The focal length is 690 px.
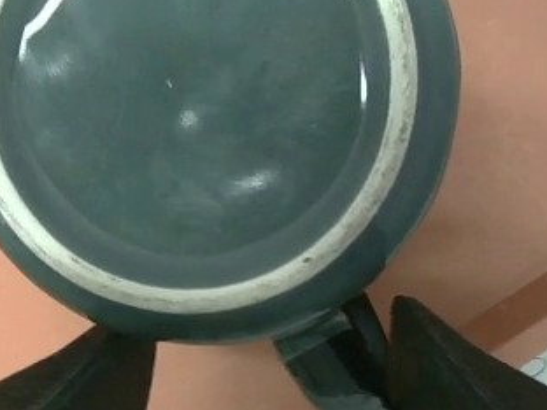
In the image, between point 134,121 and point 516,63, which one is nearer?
point 134,121

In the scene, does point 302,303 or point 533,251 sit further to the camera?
point 533,251

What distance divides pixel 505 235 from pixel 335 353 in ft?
0.233

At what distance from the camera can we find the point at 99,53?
0.103 m

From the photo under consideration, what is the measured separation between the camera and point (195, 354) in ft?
0.658

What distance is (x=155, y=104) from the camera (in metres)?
0.102

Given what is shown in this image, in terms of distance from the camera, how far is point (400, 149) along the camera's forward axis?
10.0 centimetres

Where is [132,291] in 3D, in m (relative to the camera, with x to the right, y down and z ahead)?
(-0.021, 0.013, 0.104)

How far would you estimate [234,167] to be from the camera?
0.334ft

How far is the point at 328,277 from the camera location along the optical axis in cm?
10.2

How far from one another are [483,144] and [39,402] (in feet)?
0.446

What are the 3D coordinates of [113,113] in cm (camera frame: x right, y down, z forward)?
(-2.4, -1.4, 10.3)

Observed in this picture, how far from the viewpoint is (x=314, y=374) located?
0.141 meters

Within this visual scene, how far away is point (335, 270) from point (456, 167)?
0.095m

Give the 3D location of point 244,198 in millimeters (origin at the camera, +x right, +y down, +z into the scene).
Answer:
(-4, -1, 102)

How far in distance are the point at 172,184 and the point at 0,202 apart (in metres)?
0.027

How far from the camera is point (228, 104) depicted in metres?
0.101

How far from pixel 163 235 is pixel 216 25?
32mm

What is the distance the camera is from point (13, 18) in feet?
0.341

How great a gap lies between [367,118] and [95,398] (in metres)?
0.057

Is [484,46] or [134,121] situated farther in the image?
[484,46]
